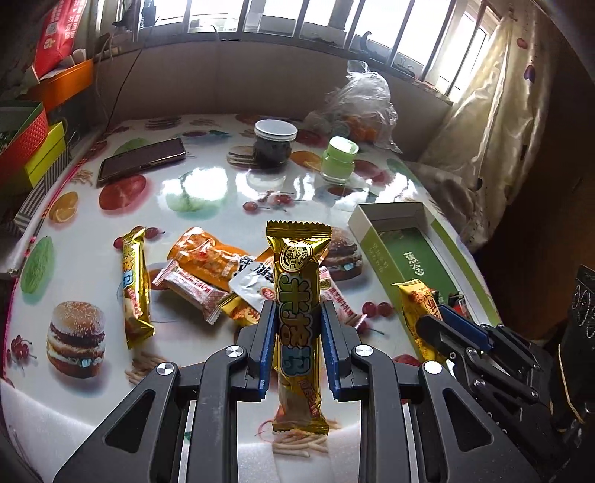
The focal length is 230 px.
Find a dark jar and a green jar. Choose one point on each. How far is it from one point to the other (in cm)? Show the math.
Dark jar: at (273, 147), depth ≈ 34.2 cm
Green jar: at (340, 160), depth ≈ 33.9 cm
Gap in the image plane ≈ 10.9 cm
Depth gap = 34.2 - 33.9 = 0.3 cm
Total distance = √(gap in the image plane² + depth gap²) = √(10.9² + 0.3²) = 10.9 cm
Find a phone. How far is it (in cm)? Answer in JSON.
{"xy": [141, 160], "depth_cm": 29.8}
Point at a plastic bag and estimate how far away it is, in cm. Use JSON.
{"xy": [364, 108], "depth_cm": 42.8}
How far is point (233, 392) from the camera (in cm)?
6.6
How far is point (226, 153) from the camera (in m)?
0.36
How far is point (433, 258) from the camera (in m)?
0.31
